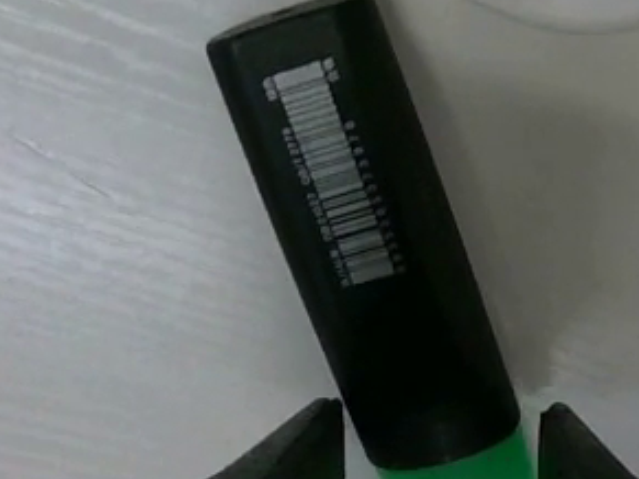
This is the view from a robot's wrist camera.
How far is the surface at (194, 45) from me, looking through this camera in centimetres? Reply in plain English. The surface at (194, 45) lies at roughly 12.9cm from the camera.
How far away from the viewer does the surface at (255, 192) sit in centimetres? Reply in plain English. The surface at (255, 192) lies at roughly 13.8cm from the camera.
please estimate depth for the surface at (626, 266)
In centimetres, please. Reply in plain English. From the viewpoint of this photo, the surface at (626, 266) is 13.9cm away.
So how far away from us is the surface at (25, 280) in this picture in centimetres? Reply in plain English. The distance between the camera and the surface at (25, 280) comes out to 14.9cm.
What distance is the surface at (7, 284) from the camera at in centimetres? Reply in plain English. Measured from the camera, the surface at (7, 284) is 14.9cm away.
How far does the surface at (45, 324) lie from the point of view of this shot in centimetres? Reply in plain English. The distance between the camera and the surface at (45, 324) comes out to 15.2cm.
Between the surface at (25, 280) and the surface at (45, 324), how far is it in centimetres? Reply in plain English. The Euclidean distance from the surface at (45, 324) to the surface at (25, 280) measures 0.8cm.
